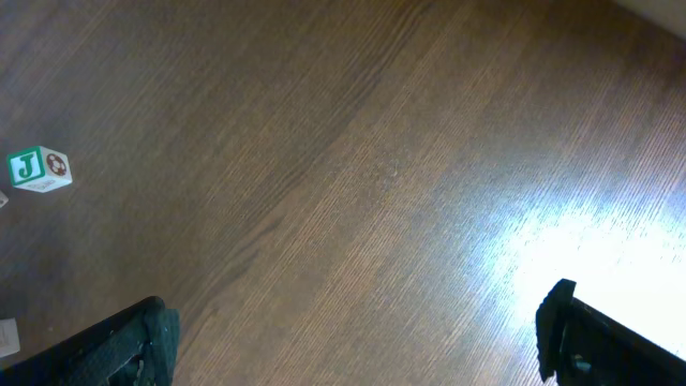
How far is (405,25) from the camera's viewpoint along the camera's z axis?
0.353 metres

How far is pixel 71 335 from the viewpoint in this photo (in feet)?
1.011

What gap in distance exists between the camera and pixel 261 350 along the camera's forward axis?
304 millimetres

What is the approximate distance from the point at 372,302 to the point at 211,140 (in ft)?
0.703

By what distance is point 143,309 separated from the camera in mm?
81

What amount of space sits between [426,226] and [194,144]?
0.233 m

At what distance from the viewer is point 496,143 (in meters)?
0.332

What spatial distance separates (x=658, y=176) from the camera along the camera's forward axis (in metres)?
0.325

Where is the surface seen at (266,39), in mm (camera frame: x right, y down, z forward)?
(-75, -156, 352)

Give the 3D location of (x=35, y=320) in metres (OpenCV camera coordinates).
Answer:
(-0.274, 0.115, 0.311)

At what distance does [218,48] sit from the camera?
1.153 ft

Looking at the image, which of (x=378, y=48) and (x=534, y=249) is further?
(x=378, y=48)

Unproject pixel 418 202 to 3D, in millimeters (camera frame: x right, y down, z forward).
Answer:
(73, 9, 323)

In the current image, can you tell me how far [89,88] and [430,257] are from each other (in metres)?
0.373

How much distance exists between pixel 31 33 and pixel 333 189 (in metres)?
0.354

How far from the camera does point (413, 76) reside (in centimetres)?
34.4

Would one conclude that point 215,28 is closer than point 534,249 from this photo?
No

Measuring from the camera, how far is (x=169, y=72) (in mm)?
348

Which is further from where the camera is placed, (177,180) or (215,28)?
(215,28)

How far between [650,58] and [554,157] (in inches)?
5.74

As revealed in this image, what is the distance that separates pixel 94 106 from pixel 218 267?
0.674 feet
